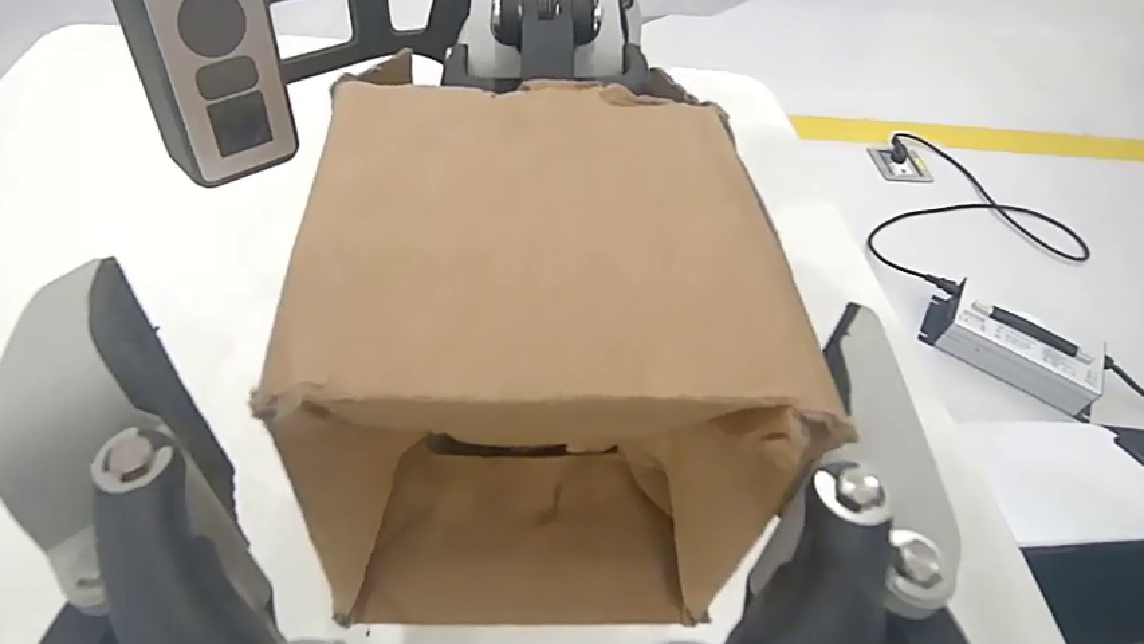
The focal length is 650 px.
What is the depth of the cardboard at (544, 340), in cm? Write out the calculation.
True size ≈ 7.6 cm
Edge pixels: (271, 340), (816, 340)
Apparent size = 816 - 271 = 545 px
Depth = focal length × true size / apparent size = 650 × 7.6 / 545 = 9.1 cm
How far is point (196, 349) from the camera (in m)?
0.312
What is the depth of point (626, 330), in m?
0.090
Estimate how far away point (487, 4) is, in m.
0.169
